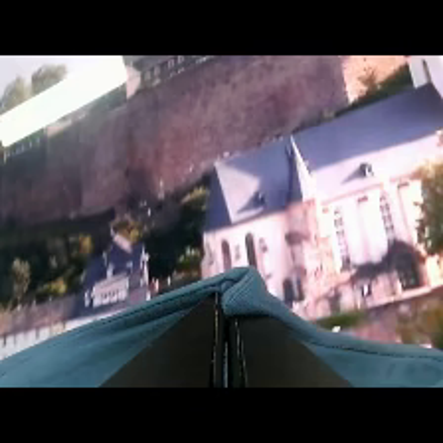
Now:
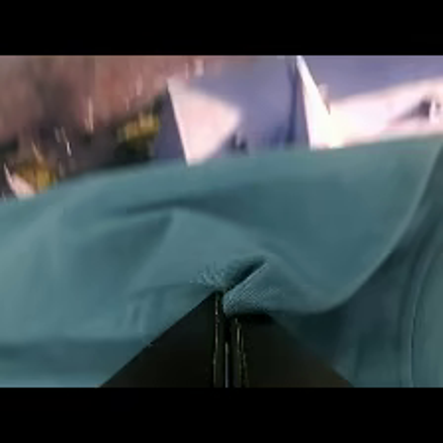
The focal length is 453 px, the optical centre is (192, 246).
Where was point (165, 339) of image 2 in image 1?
on the gripper
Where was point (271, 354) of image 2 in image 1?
on the gripper
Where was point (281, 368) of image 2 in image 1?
on the gripper
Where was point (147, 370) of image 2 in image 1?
on the gripper
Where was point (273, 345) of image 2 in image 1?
on the gripper
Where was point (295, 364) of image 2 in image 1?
on the gripper
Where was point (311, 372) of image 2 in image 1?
on the gripper
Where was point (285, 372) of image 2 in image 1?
on the gripper
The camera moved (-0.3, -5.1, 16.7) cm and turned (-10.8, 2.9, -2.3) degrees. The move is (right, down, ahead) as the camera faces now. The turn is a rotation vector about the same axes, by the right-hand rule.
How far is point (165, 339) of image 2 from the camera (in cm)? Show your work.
Same point in image 1: it moves with the camera, so can't triangulate
Depth by eye ≈ 13.0 cm
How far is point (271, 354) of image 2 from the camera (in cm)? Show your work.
Same point in image 1: it moves with the camera, so can't triangulate
Depth by eye ≈ 11.9 cm
